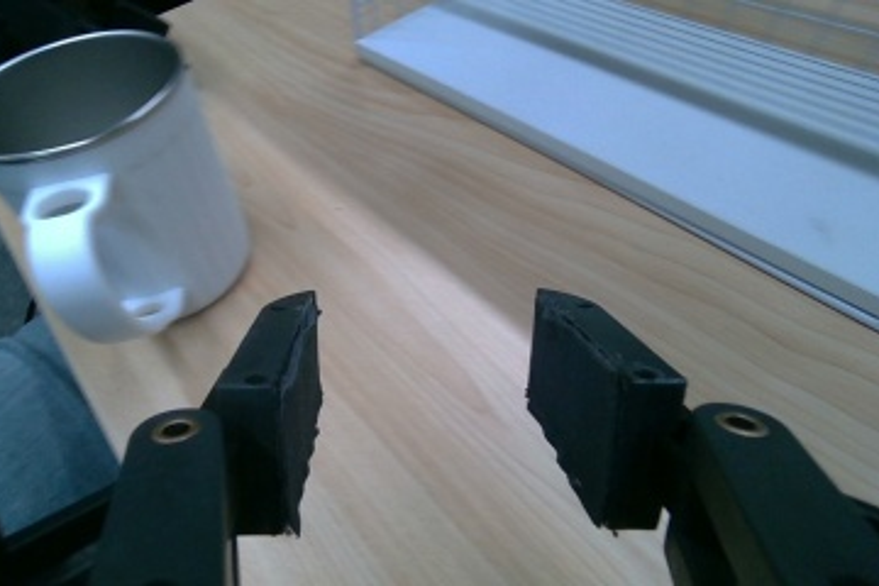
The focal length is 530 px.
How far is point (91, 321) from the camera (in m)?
0.177
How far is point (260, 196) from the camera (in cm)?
30.3
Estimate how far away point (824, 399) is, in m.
0.199
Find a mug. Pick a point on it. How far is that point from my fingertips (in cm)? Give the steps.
Where the fingertips would meet: pixel (424, 323), depth ≈ 11.2 cm
Mug: pixel (69, 113), depth ≈ 21.9 cm
Forward = object depth - fingertip depth = 21.9 - 11.2 = 10.7 cm
Right of the fingertips ≈ -13.9 cm
Down from the fingertips ≈ -8.1 cm
Straight-line distance = √(forward² + right² + down²) = √(10.7² + (-13.9)² + (-8.1)²) = 19.3 cm
